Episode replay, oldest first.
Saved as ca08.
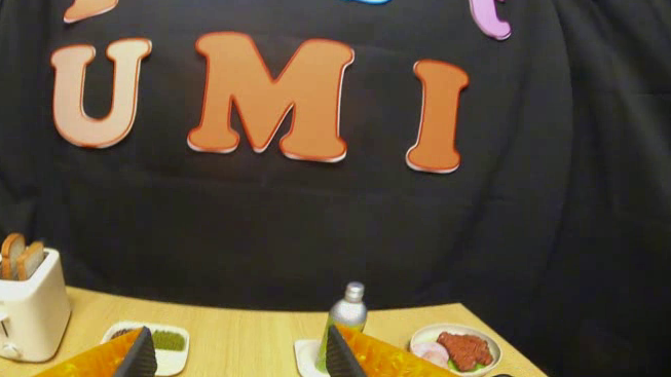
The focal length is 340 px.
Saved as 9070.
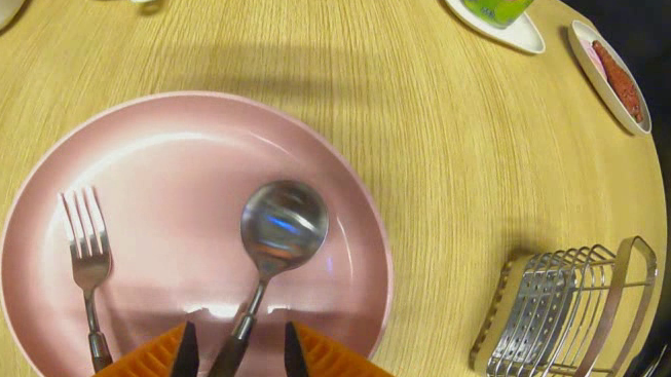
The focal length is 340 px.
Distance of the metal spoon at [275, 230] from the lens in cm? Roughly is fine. 16
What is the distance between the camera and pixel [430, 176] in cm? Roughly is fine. 21
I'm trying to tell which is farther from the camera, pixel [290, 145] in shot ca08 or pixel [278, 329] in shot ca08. pixel [290, 145] in shot ca08
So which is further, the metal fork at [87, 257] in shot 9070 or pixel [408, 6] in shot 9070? pixel [408, 6] in shot 9070
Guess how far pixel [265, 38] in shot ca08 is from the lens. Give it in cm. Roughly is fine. 70
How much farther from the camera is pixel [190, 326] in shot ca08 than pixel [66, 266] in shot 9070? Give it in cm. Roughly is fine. 44
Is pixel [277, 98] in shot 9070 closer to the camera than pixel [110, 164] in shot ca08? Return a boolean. True
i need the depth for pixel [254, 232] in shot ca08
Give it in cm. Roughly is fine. 76
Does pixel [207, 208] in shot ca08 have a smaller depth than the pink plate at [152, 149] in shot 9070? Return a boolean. False
